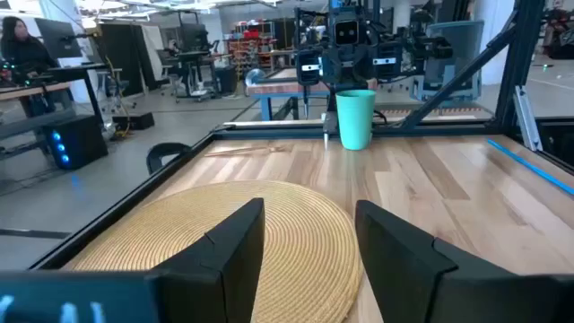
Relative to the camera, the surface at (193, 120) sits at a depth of 13.8 feet.
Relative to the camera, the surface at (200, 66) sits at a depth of 16.0 feet.
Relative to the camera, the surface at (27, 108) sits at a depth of 9.5 feet.
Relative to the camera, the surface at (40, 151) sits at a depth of 11.6 feet.
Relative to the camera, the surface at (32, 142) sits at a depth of 10.9 feet.
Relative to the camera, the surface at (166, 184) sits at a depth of 1.8 feet.
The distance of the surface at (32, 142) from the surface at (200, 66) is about 8.4 feet.
